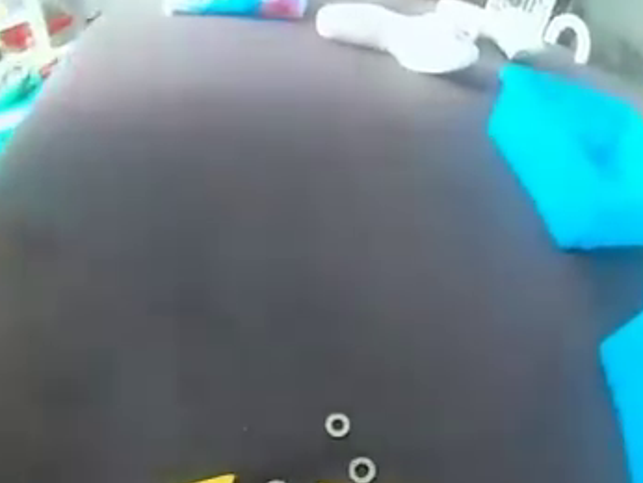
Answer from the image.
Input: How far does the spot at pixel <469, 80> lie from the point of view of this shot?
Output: 31.0cm
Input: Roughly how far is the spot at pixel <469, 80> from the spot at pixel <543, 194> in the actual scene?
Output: 14.9cm
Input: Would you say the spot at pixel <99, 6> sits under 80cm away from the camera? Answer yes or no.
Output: no
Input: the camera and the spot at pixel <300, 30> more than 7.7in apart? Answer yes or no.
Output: yes
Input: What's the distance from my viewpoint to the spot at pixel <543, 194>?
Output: 21.1cm
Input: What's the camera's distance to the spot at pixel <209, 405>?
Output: 12.8cm
